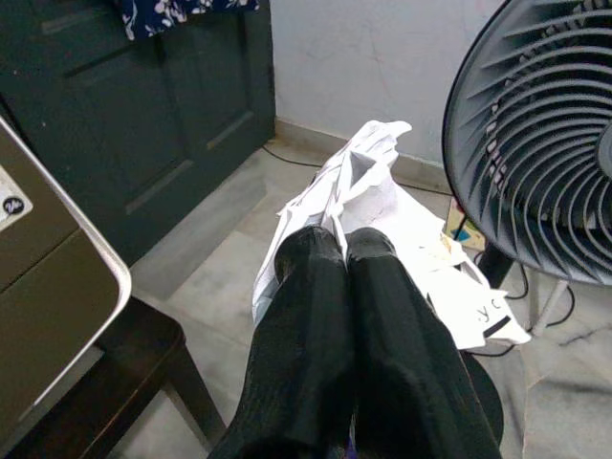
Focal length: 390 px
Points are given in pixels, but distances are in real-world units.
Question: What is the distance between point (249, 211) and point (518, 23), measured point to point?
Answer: ~94.2 centimetres

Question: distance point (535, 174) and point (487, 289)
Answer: ~19.8 centimetres

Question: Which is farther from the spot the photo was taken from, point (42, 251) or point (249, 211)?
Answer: point (249, 211)

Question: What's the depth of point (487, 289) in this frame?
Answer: ~14.0 centimetres

